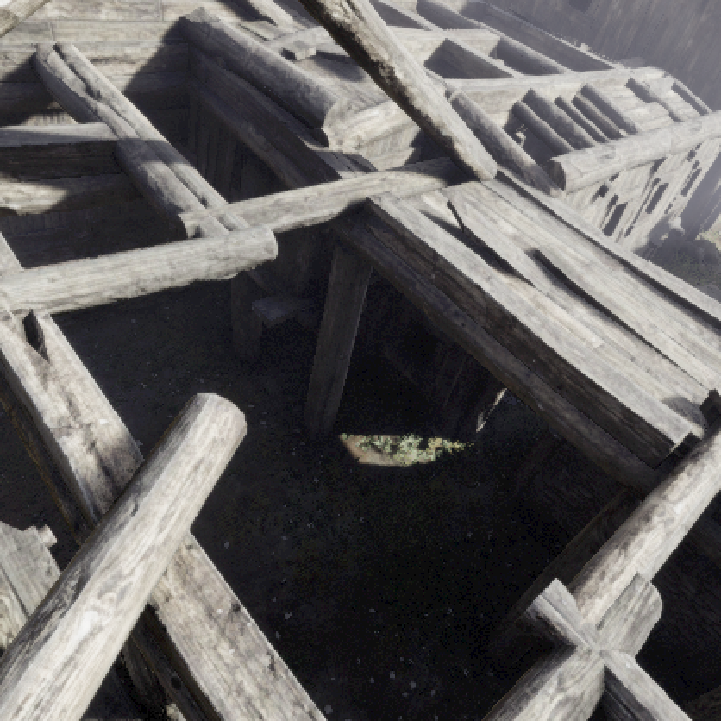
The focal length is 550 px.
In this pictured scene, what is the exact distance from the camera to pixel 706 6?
14.0 meters

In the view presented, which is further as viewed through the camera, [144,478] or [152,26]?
[152,26]

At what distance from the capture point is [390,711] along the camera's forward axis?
25.9ft

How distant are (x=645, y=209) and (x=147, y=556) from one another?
513 inches

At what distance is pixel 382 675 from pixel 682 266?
16894mm

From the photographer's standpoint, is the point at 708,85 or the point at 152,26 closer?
the point at 152,26

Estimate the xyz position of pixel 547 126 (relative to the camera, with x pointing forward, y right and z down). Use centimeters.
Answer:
(942, 330, -408)

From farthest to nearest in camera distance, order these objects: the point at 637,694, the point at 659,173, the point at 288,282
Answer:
the point at 659,173 > the point at 288,282 > the point at 637,694

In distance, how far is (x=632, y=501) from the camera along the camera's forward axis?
5273 millimetres

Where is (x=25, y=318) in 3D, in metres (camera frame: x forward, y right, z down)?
(4.45, -2.51, -0.31)

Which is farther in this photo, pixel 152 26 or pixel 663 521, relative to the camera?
pixel 152 26

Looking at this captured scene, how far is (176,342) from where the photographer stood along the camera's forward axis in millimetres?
11691

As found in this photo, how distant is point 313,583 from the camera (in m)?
8.93

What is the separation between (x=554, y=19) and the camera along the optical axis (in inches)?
666

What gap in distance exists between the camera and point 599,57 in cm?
1298

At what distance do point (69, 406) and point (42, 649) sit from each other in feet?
5.72

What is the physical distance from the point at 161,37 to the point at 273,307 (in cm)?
433

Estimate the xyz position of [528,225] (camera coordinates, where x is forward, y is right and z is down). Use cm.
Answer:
(720, 227, -180)

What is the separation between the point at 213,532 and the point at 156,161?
19.0 feet

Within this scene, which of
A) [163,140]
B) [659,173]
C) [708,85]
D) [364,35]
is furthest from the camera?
[708,85]

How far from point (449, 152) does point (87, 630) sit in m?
6.33

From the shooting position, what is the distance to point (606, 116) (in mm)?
10853

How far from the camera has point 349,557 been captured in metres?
9.11
